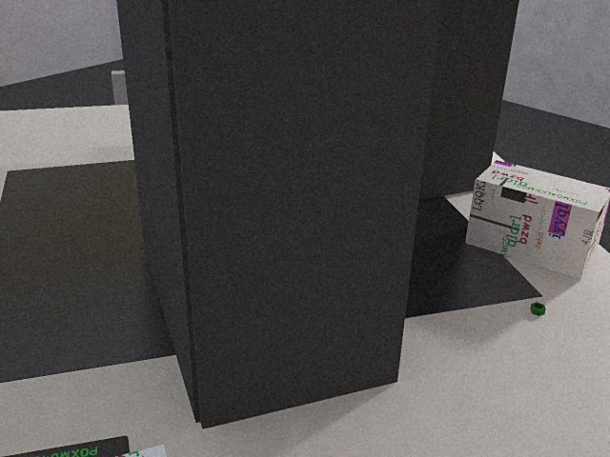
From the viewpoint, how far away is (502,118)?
12.300ft

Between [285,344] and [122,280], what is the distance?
0.258m

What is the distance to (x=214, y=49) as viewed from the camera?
389mm

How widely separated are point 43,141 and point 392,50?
74.0 cm

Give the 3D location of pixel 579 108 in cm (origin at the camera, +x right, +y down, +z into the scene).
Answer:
(150.4, -66.2, 373.2)

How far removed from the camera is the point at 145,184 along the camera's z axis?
63.3 centimetres

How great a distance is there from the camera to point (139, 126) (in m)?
0.600

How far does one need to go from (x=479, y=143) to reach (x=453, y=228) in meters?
0.128

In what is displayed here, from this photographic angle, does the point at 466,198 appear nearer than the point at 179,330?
No

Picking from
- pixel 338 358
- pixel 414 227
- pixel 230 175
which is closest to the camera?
pixel 230 175

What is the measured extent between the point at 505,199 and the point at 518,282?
9.0cm

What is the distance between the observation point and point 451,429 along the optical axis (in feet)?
1.749

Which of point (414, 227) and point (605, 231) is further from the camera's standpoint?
point (605, 231)

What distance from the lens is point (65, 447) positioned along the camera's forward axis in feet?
1.585

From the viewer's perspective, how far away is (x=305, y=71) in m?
0.414

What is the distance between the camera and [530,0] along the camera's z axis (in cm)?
370.4

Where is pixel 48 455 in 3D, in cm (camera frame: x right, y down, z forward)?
(-18.0, 15.9, 47.6)

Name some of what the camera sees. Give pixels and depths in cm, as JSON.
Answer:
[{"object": "box", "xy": [538, 217], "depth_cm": 71.8}]
